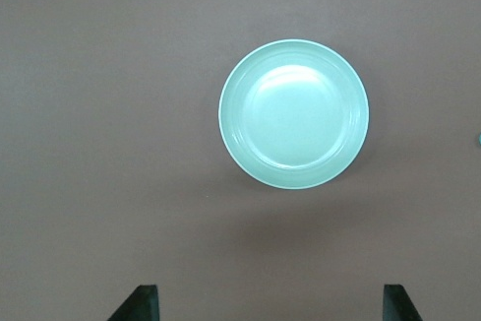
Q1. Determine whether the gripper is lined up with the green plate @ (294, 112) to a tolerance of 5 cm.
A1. no

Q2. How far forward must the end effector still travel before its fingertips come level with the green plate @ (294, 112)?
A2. 361 mm

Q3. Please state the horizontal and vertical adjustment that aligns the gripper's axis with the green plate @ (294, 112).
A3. 8 mm to the right, 80 mm up

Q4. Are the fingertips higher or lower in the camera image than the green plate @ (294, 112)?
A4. lower

